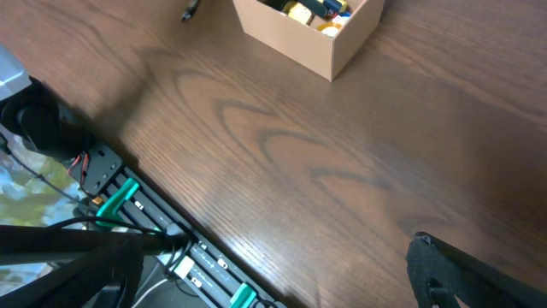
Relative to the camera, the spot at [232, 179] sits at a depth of 42 cm.
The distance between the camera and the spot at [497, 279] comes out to 6 cm.
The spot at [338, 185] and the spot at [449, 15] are 34 cm apart.
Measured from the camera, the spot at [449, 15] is 45 cm away.
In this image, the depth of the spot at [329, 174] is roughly 40 cm.
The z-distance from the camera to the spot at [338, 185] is 39 cm.
